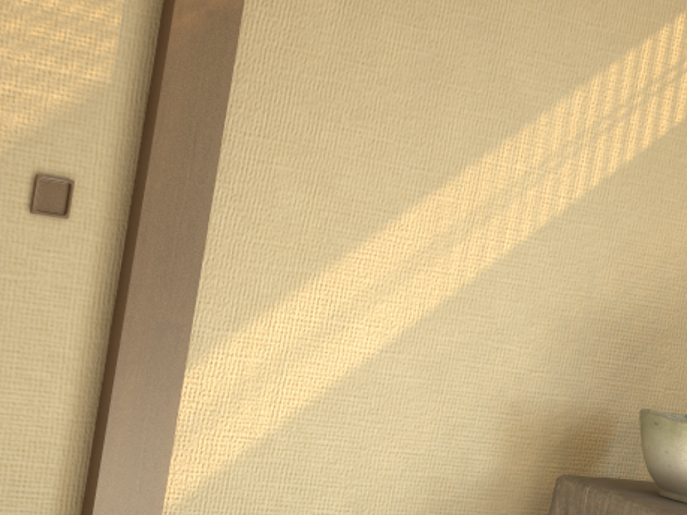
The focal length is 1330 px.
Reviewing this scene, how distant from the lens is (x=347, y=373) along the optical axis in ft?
12.2

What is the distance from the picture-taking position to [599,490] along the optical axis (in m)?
3.76

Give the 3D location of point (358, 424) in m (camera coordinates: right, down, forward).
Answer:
(0.04, 0.47, 3.74)

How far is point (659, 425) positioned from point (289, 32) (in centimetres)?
147

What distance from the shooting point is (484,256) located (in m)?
3.91

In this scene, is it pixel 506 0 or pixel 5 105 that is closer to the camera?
pixel 5 105

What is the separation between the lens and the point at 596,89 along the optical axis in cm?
406

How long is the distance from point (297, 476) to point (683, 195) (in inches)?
60.9

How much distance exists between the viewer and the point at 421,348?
12.6 ft

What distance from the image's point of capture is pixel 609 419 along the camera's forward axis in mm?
4181

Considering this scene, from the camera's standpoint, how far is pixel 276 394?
3.61 meters

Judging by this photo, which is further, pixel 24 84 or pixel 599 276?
pixel 599 276

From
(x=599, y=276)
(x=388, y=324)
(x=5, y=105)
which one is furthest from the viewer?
(x=599, y=276)

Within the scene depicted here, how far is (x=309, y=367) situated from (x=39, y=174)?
93 cm

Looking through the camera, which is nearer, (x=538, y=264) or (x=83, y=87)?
(x=83, y=87)

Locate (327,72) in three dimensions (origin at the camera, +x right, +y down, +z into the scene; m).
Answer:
(-0.05, -0.50, 3.61)

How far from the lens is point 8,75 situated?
3.19 metres

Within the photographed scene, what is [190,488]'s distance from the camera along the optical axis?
3506mm

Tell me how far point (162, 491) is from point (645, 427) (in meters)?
1.36

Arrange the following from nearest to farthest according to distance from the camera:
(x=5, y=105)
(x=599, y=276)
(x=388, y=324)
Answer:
(x=5, y=105)
(x=388, y=324)
(x=599, y=276)

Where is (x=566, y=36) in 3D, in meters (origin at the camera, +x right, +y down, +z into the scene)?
(0.65, -0.65, 4.00)

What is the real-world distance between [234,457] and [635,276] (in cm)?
143

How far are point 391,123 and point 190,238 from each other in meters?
0.71
